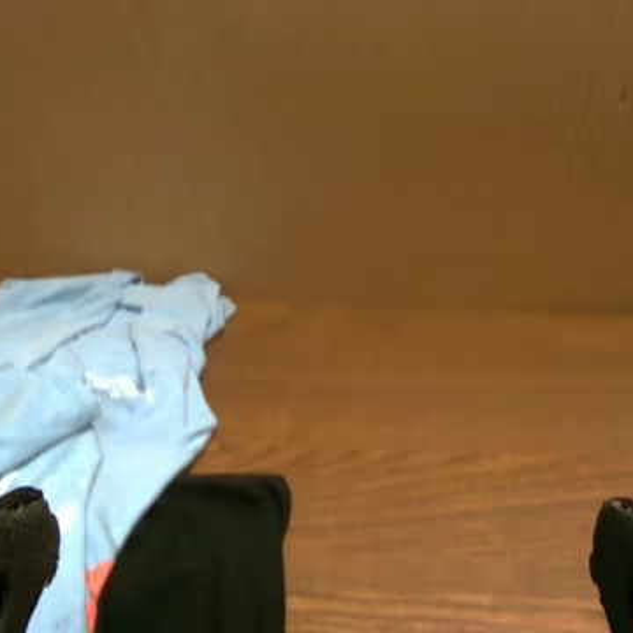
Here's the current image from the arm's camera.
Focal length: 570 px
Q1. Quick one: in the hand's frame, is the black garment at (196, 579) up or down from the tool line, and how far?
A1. Down: 17.0 centimetres.

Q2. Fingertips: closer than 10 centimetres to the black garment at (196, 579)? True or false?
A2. False.

